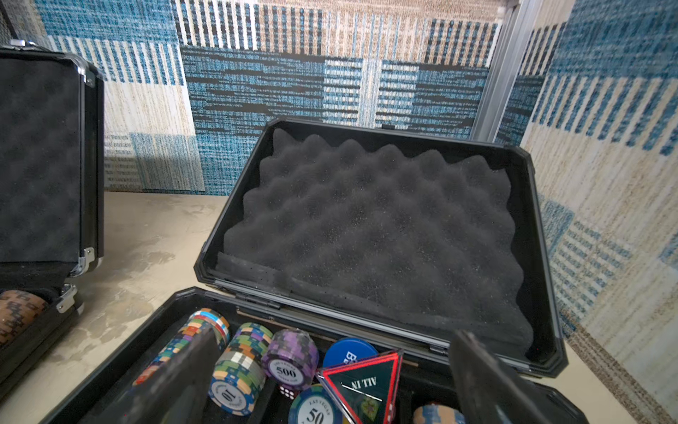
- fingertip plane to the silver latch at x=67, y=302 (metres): 0.100
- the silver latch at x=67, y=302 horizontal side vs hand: left
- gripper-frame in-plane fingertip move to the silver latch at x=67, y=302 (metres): left: 0.255, then down: 0.086
